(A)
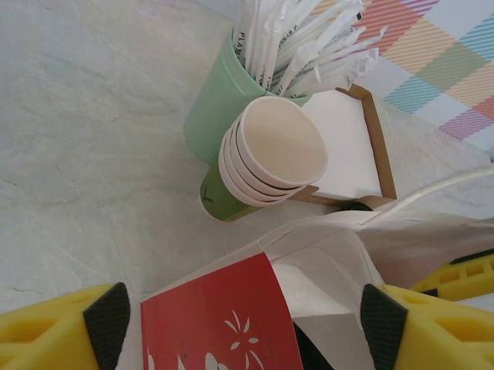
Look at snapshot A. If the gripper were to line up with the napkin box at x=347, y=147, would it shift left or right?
Right.

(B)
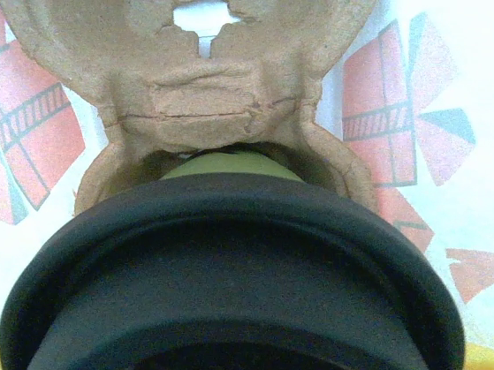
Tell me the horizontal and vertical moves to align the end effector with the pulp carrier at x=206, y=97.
Left 0.007 m / up 0.054 m.

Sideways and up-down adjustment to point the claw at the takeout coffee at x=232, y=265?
Right 0.001 m / up 0.038 m.

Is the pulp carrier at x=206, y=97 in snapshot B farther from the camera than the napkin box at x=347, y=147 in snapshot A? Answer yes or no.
No.

